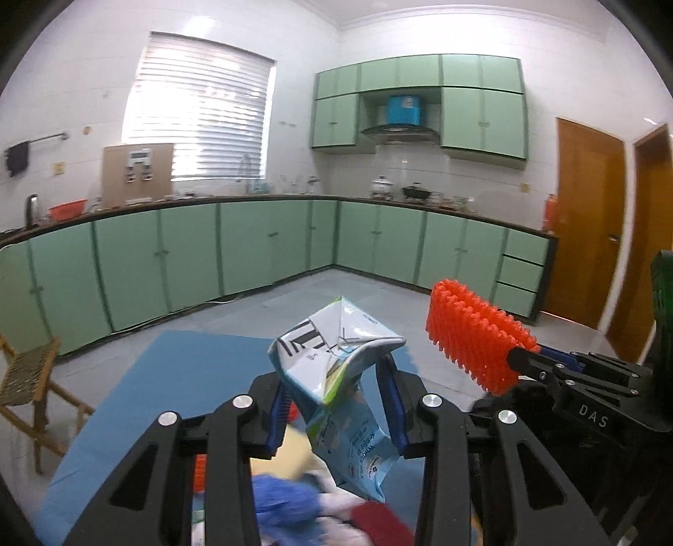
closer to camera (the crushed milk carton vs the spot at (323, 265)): the crushed milk carton
